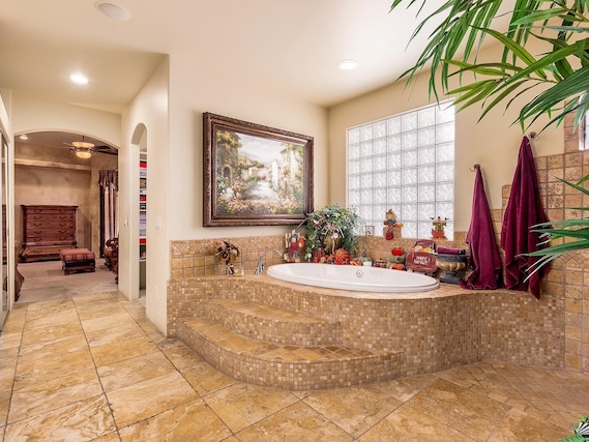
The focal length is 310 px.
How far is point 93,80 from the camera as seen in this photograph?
3500mm

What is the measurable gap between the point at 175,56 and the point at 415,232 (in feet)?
9.90

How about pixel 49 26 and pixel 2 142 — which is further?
pixel 2 142

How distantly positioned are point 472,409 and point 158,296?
9.33 ft

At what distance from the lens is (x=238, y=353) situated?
2242mm

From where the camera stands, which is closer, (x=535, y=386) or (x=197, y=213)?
(x=535, y=386)

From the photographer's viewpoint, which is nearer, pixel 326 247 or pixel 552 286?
pixel 552 286

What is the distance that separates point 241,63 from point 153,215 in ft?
5.92

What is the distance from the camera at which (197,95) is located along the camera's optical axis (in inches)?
123

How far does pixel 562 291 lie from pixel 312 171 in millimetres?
2779

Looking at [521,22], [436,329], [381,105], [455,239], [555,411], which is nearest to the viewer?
[521,22]

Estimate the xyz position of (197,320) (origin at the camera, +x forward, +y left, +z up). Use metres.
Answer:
(2.93, 0.91, -0.93)

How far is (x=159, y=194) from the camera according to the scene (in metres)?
3.16

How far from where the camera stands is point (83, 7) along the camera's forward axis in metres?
2.32

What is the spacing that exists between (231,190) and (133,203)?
68.9 inches

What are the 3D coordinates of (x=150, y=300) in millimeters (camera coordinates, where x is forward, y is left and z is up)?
(3441, 1563, -869)

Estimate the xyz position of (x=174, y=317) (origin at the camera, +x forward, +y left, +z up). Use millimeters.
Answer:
(3007, 1143, -920)

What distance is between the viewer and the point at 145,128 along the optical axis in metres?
3.84

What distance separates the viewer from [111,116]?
4.62 m

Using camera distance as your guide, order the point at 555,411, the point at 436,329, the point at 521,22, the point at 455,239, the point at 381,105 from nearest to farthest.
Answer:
the point at 521,22
the point at 555,411
the point at 436,329
the point at 455,239
the point at 381,105

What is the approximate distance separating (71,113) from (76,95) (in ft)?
1.61

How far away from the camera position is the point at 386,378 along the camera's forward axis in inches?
85.0

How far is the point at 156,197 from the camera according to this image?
3.24 m
